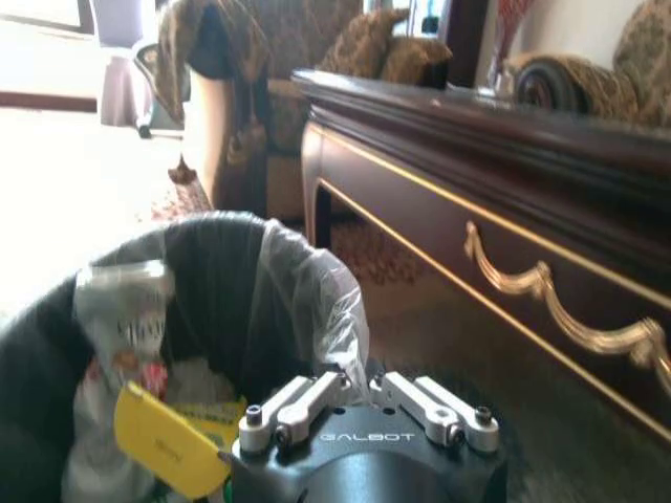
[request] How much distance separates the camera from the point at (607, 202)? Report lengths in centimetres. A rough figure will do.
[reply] 34 centimetres.
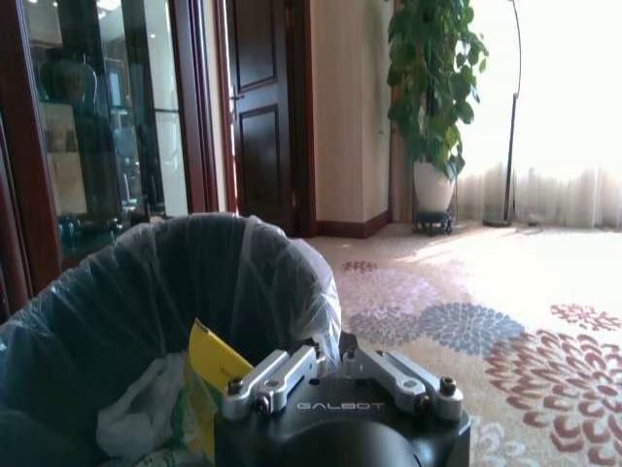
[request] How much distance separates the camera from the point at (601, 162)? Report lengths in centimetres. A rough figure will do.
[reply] 233 centimetres.
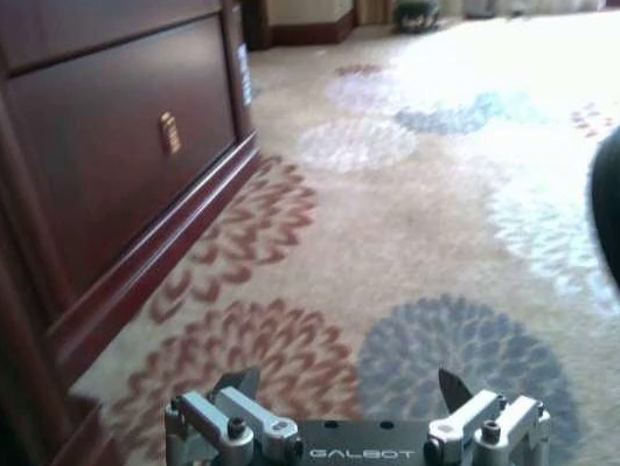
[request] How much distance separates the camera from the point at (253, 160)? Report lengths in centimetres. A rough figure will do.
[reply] 94 centimetres.
